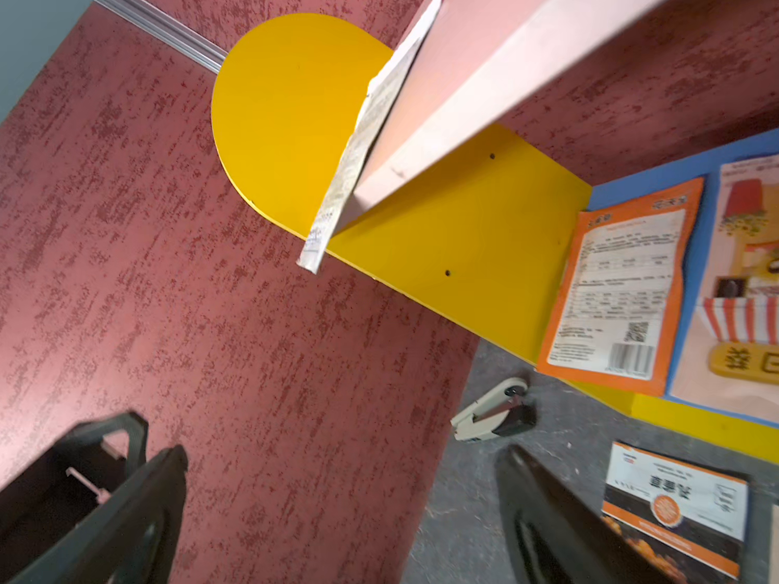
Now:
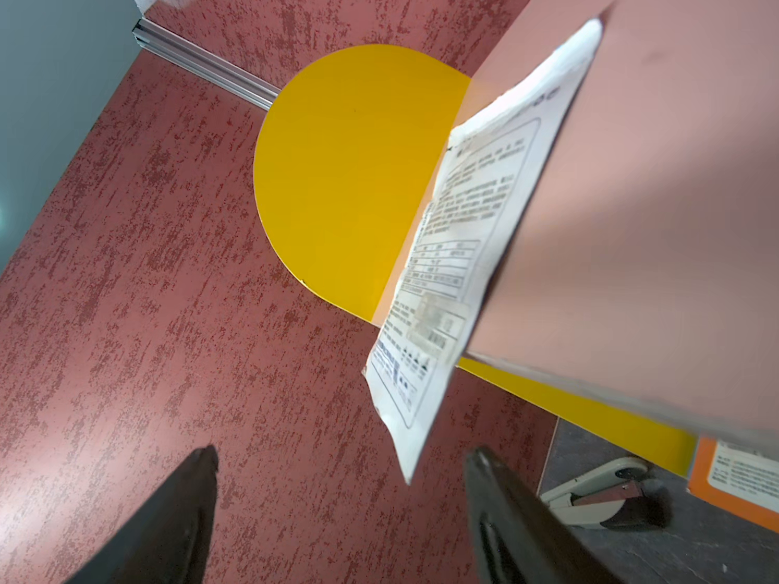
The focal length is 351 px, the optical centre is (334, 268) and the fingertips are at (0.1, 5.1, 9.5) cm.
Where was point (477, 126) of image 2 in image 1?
[385, 74]
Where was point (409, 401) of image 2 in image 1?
[320, 240]
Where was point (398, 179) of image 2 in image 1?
[333, 125]
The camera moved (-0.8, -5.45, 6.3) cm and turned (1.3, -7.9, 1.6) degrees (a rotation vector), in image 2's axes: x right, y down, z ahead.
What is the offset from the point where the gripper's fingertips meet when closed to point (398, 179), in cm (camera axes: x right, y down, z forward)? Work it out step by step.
Same point in image 1: (333, 125)
Lens distortion: small, but non-square pixels can throw off triangulation
Depth by eye ≈ 26.5 cm
Right of the camera ≈ 4.9 cm
Down from the camera ≈ -6.2 cm
Offset = (right, down, depth) − fingertips = (4.9, -6.2, 26.5) − (0.1, 5.1, 9.5) = (4.8, -11.3, 17.0) cm
Between the fingers? no
